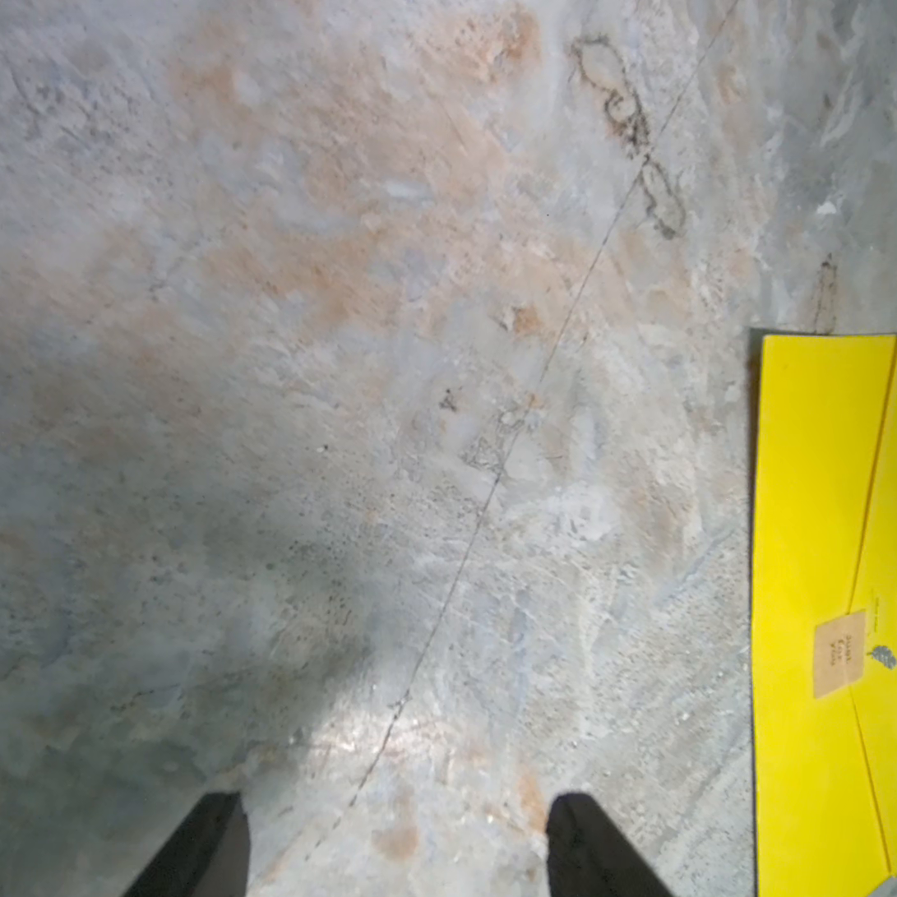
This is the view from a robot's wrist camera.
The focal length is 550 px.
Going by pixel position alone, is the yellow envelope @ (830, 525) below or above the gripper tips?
Above.
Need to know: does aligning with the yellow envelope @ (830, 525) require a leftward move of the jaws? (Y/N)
N.
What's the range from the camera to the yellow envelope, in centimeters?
20.7 cm.
